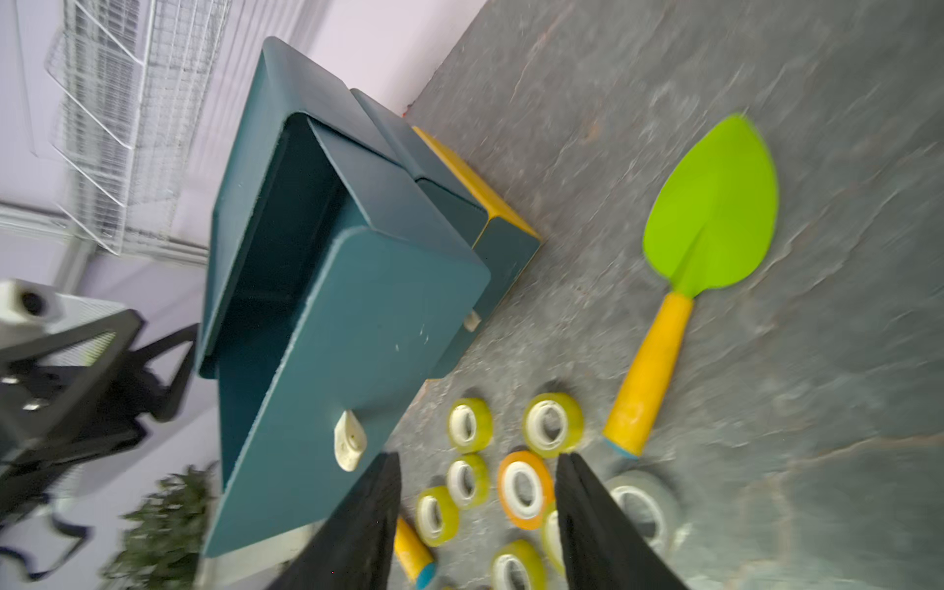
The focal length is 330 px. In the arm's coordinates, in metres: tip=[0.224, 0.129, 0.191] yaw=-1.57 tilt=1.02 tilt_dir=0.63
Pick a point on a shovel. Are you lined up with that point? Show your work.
Shovel: pixel (716, 214)
Where the gripper would land if it went straight down: (651, 434)
Error right in the picture ≈ 0.051 m
Error up in the picture ≈ 0.128 m
Picture right, in the arm's axes = (cos(yaw), sin(yaw)) = (cos(-1.57), sin(-1.57)) = (0.001, -1.000)
Picture up, in the arm's axes = (-sin(yaw), cos(yaw)) = (1.000, 0.001)
Move = error right × picture right + error up × picture up = 0.051 × (0.001, -1.000) + 0.128 × (1.000, 0.001) = (0.128, -0.051) m
Target = tip + move = (0.224, 0.129) + (0.128, -0.051) = (0.352, 0.078) m
Length of the move = √(0.128² + (-0.051)²) = 0.138 m
Lined up (within 0.02 m)? 0.138 ≥ 0.02, so no
